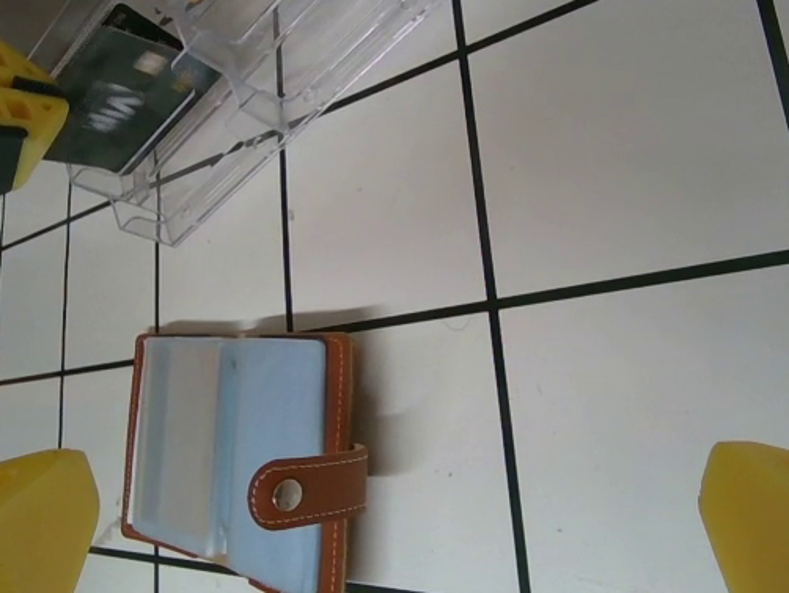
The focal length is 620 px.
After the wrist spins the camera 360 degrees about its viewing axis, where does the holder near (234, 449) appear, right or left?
left

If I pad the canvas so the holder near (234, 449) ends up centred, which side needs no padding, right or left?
right

